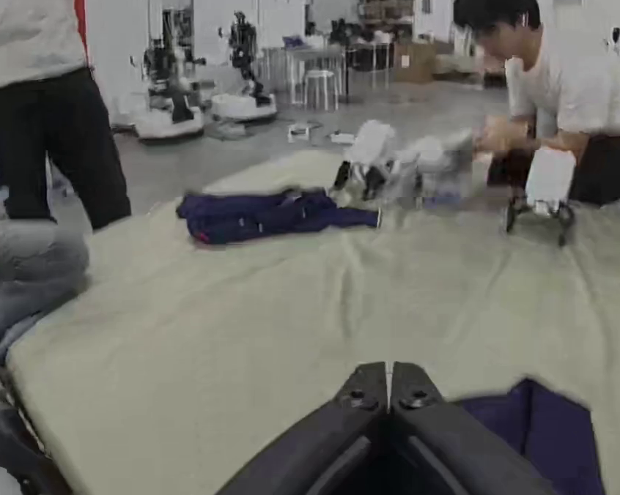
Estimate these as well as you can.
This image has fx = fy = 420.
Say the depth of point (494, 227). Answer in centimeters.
87.2 centimeters

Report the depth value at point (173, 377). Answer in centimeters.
55.8 centimeters

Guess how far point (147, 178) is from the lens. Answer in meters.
2.827 meters

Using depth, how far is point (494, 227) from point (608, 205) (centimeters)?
41.9 centimeters

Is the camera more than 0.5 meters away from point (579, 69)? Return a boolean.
true

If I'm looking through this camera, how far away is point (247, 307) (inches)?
27.1 inches

